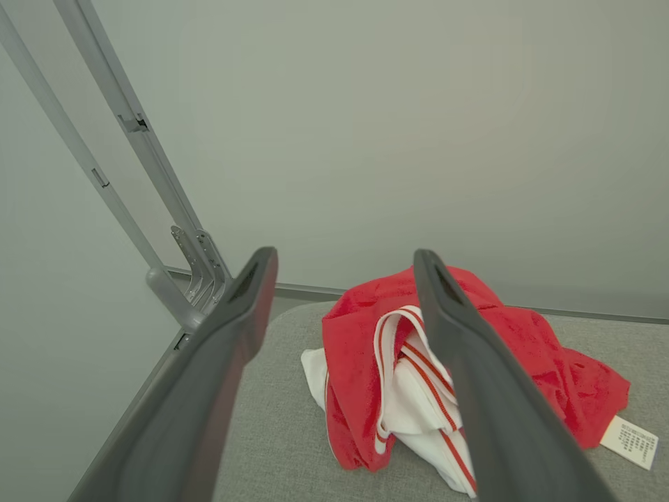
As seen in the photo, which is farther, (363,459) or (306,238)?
(306,238)

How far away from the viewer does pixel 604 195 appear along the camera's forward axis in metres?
0.478

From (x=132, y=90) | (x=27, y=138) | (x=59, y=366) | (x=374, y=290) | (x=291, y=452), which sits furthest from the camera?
(x=132, y=90)

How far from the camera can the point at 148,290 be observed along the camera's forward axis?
2.188ft

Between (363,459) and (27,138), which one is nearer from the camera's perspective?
(363,459)

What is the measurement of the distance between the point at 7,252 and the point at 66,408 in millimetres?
265

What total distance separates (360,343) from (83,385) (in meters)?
0.549

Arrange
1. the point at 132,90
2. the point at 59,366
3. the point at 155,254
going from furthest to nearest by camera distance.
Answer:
the point at 155,254
the point at 132,90
the point at 59,366

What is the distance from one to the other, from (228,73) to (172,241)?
44.1 cm

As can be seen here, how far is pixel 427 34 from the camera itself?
40.8 centimetres

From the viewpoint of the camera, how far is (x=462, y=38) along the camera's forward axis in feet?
1.320

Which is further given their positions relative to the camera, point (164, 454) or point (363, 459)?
point (363, 459)

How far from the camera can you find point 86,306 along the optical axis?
0.548 metres

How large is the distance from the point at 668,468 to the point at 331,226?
528 mm

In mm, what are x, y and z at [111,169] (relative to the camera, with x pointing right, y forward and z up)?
(-414, 612, 152)

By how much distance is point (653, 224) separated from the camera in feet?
1.587

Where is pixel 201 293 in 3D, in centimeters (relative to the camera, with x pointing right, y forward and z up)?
(-33.7, 85.8, -10.8)

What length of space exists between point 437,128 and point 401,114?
0.054 m

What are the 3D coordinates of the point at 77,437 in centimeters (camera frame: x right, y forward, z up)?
(-42.3, 54.5, -30.8)

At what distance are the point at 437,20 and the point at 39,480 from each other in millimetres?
849

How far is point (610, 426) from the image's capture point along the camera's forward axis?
0.246 m

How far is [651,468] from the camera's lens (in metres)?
0.223

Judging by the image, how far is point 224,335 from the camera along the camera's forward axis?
0.244 feet
